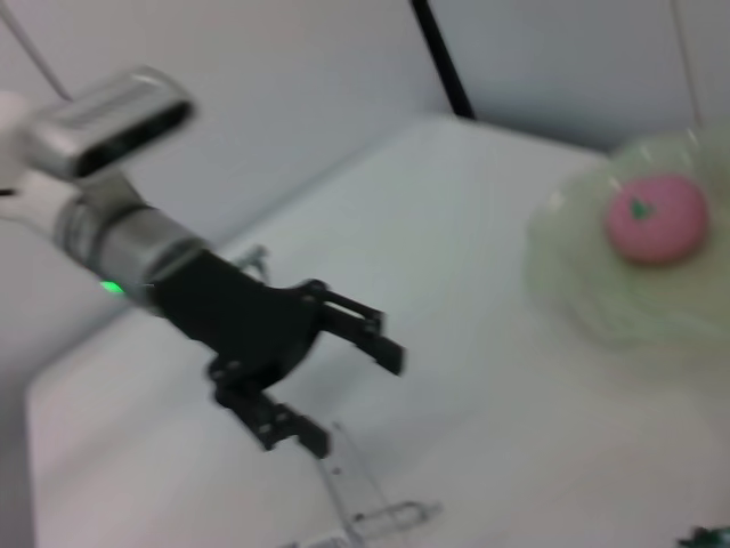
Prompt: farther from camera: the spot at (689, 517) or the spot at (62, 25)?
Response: The spot at (62, 25).

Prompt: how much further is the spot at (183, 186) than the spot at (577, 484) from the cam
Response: 16.7 in.

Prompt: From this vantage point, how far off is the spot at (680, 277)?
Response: 19.0 in.

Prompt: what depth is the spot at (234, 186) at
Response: 33.4 in.

